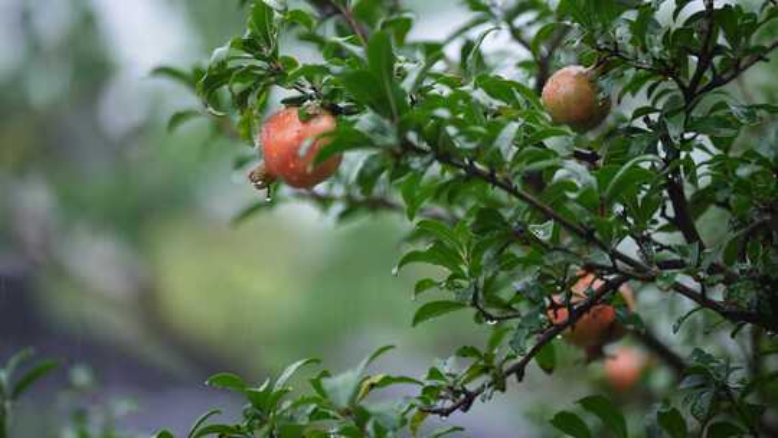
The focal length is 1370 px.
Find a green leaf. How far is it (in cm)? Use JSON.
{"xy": [386, 72], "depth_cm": 74.5}
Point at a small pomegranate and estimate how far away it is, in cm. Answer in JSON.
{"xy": [592, 319], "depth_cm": 101.2}
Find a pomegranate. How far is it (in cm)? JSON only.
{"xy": [297, 147], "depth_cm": 82.7}
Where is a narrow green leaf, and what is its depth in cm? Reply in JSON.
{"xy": [435, 310], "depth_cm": 92.2}
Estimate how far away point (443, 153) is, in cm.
76.7
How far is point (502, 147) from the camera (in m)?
0.772
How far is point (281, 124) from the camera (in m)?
0.838
